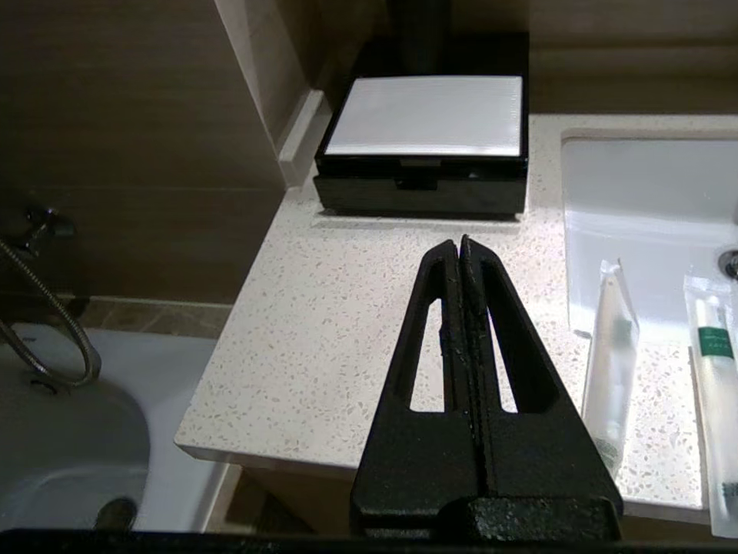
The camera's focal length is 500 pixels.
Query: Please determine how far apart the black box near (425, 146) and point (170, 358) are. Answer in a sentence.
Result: I'd say 0.501 m.
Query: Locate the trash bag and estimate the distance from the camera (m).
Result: I'd need a view that shows the trash bag, and this one doesn't.
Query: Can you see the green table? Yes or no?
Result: no
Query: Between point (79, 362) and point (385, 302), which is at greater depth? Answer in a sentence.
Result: Point (79, 362), it's more distant.
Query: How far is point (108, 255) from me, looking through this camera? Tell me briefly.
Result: Close to 0.802 m.
